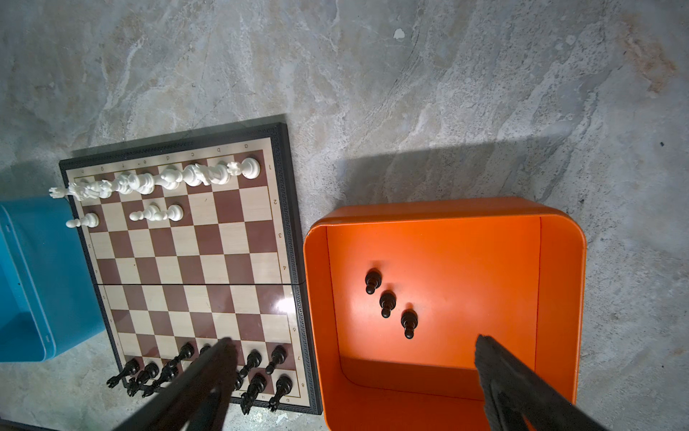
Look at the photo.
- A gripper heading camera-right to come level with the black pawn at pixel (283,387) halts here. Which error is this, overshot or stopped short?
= overshot
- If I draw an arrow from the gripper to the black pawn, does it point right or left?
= left
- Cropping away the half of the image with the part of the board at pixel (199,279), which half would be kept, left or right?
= right
